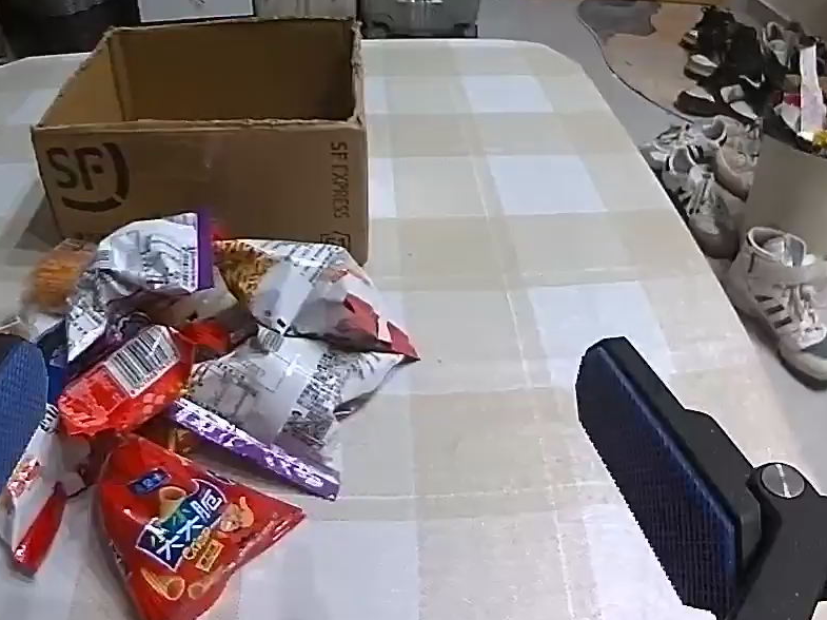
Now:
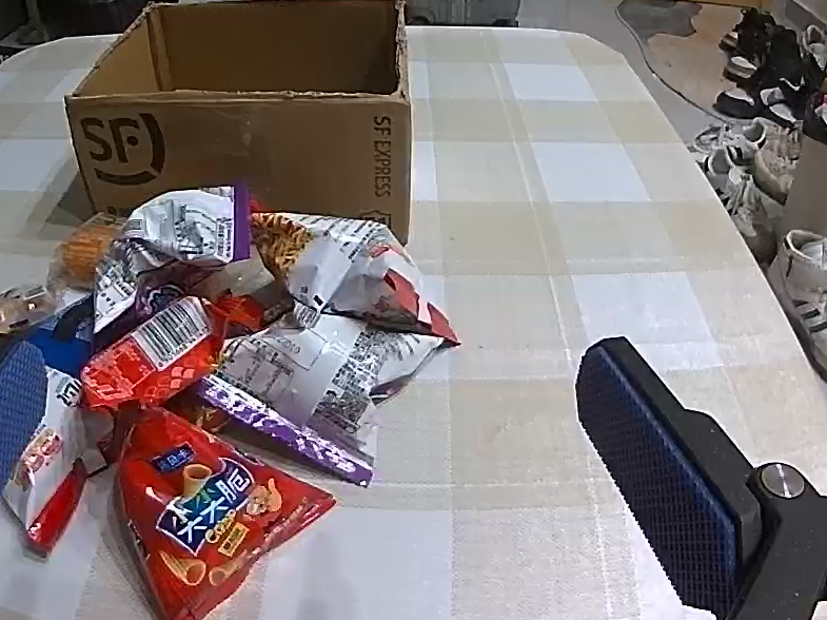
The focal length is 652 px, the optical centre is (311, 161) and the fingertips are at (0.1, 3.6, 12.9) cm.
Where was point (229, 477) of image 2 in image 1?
[202, 497]
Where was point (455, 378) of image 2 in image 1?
[416, 392]
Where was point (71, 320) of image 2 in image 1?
[45, 347]
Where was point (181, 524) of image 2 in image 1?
[159, 543]
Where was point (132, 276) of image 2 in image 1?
[101, 305]
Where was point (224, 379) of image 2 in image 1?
[194, 401]
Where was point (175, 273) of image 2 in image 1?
[143, 301]
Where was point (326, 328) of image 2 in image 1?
[289, 351]
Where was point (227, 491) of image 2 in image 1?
[201, 510]
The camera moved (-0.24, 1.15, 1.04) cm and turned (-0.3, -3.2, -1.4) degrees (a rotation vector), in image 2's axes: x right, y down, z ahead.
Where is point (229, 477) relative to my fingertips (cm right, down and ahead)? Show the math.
Same point in image 1: (202, 497)
Lens distortion: too large to triangulate
Estimated depth ≈ 22.6 cm
Right of the camera ≈ -3.1 cm
Down from the camera ≈ 12.0 cm
From the fingertips = (right, down, depth) - fingertips = (-3.1, 12.0, 22.6) - (0.1, 3.6, 12.9) = (-3.2, 8.4, 9.7) cm
Is that point where the fingertips would close? no
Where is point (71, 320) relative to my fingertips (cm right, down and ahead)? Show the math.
Same point in image 1: (45, 347)
Lens distortion: too large to triangulate
Estimated depth ≈ 29.4 cm
Right of the camera ≈ -11.7 cm
Down from the camera ≈ 7.7 cm
From the fingertips = (right, down, depth) - fingertips = (-11.7, 7.7, 29.4) - (0.1, 3.6, 12.9) = (-11.8, 4.1, 16.5) cm
Is that point where the fingertips would close? no
